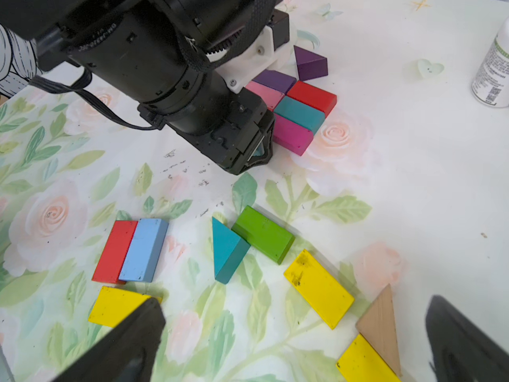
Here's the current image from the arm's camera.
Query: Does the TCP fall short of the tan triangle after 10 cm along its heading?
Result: No
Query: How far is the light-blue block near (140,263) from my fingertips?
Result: About 23.8 cm
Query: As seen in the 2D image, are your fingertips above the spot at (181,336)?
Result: Yes
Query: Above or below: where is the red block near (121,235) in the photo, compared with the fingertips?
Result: Above
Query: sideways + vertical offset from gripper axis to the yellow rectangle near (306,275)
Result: Right: 1.1 cm; down: 10.9 cm
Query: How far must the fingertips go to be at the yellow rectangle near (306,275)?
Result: About 15.3 cm
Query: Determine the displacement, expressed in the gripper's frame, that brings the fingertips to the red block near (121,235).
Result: Left: 18.6 cm; down: 11.1 cm; forward: 15.7 cm
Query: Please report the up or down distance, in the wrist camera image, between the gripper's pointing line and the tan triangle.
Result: Down: 11.0 cm
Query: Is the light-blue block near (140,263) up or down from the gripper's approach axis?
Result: Down
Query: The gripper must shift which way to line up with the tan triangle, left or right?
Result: Right
